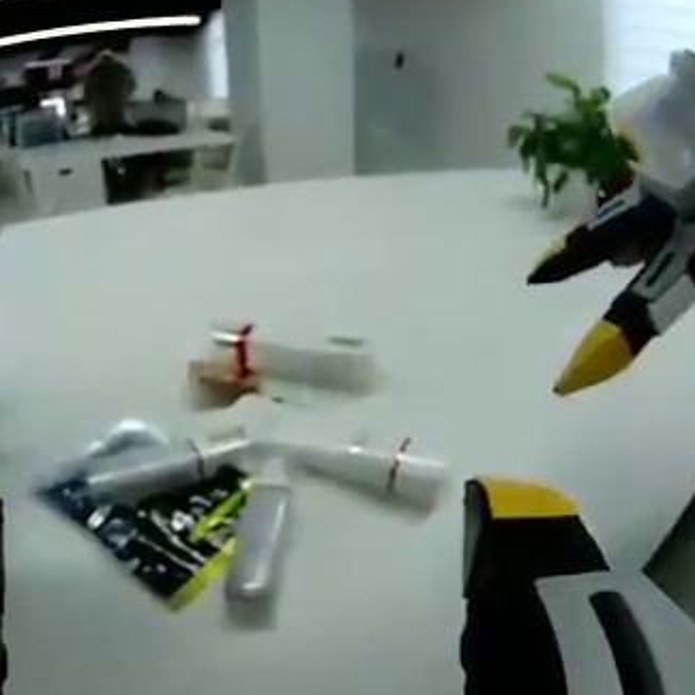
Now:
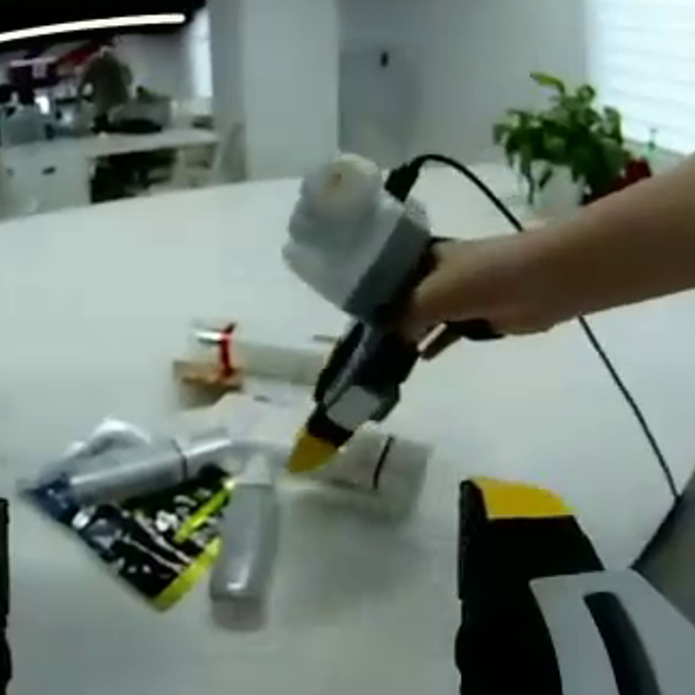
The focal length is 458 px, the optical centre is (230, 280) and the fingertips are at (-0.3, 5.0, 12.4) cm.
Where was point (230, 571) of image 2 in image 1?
[246, 571]
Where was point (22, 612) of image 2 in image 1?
[25, 613]
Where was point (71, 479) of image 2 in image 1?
[88, 478]
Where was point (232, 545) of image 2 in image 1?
[248, 545]
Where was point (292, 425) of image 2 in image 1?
[309, 427]
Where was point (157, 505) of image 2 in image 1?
[173, 505]
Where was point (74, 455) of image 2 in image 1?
[91, 455]
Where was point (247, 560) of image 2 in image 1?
[263, 560]
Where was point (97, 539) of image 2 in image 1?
[112, 538]
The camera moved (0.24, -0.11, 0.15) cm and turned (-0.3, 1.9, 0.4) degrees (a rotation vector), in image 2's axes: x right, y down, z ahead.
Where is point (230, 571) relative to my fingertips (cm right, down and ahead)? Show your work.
In image 1: (246, 571)
Lens distortion: too large to triangulate
Estimated depth ≈ 21.9 cm
Right of the camera ≈ 0.0 cm
Down from the camera ≈ 16.3 cm
From the fingertips = (right, down, depth) - fingertips = (0.0, 16.3, 21.9) - (-0.3, 5.0, 12.4) = (0.3, 11.3, 9.5) cm
Between the fingers? no
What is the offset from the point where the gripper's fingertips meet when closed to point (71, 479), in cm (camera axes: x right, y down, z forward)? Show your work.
In image 1: (88, 478)
Lens distortion: too large to triangulate
Estimated depth ≈ 27.8 cm
Right of the camera ≈ -10.8 cm
Down from the camera ≈ 13.6 cm
From the fingertips = (right, down, depth) - fingertips = (-10.8, 13.6, 27.8) - (-0.3, 5.0, 12.4) = (-10.5, 8.6, 15.4) cm
Between the fingers? no
